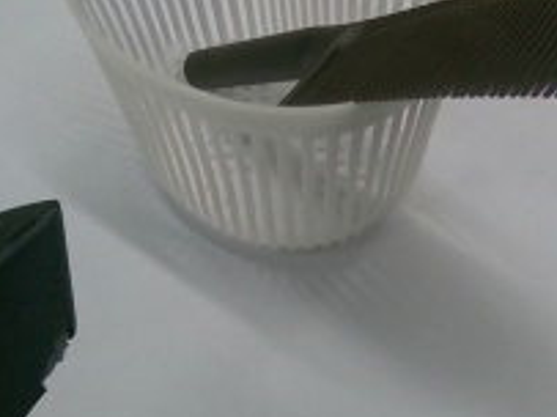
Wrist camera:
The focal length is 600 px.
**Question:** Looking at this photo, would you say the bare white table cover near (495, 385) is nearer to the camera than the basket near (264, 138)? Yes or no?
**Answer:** no

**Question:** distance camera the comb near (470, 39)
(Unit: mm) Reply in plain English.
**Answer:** Along the camera's viewing axis, the comb near (470, 39) is 148 millimetres out.

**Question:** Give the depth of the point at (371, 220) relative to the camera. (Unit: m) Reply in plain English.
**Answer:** The z-distance from the camera to the point at (371, 220) is 0.236 metres.

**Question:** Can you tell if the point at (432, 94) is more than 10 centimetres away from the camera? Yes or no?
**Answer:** yes

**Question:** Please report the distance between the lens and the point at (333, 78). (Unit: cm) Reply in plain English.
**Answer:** The range from the camera to the point at (333, 78) is 17.9 centimetres.

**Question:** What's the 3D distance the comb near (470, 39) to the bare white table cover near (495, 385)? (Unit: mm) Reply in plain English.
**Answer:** The estimated distance from the bare white table cover near (495, 385) to the comb near (470, 39) is 125 millimetres.

